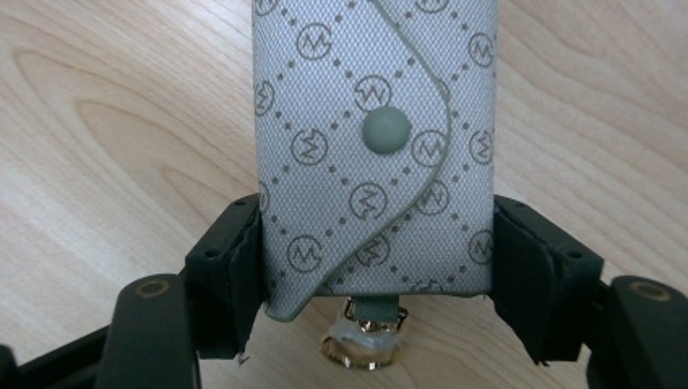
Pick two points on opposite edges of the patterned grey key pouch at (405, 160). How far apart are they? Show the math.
True span ~ 5.4 cm
Opposite edges: (258, 160), (490, 160)
Apparent span = 490 - 258 = 232 px
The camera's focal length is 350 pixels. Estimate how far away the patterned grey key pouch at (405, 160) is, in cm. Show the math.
Depth = focal length * true span / apparent span = 350 * 5.4 / 232 = 8.1 cm
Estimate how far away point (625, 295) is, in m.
0.062
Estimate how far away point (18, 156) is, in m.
0.129
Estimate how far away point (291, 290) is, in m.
0.084
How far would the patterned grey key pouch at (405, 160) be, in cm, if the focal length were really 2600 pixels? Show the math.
Depth = focal length * true span / apparent span = 2600 * 5.4 / 232 = 60.5 cm
